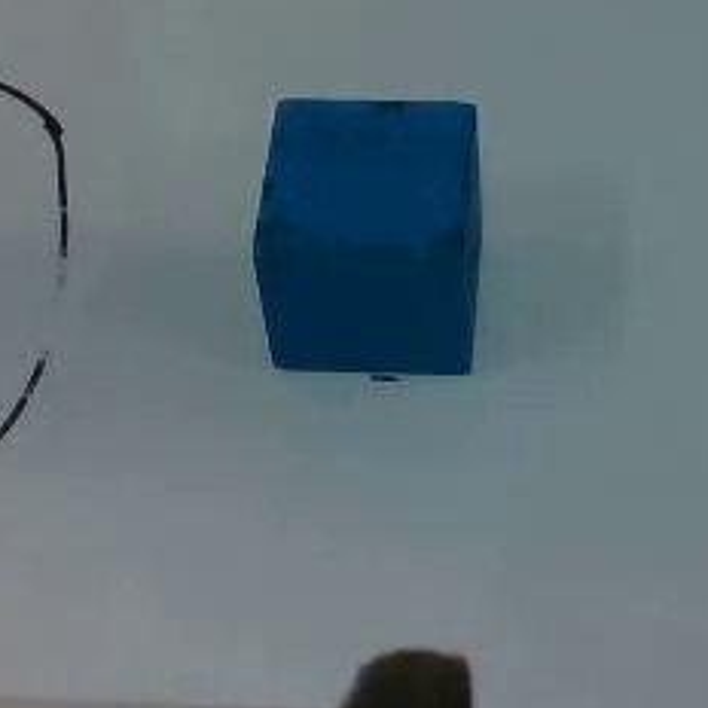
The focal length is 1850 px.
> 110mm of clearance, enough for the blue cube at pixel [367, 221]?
yes
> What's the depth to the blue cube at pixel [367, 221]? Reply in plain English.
In camera coordinates, the blue cube at pixel [367, 221] has a depth of 16.8in.
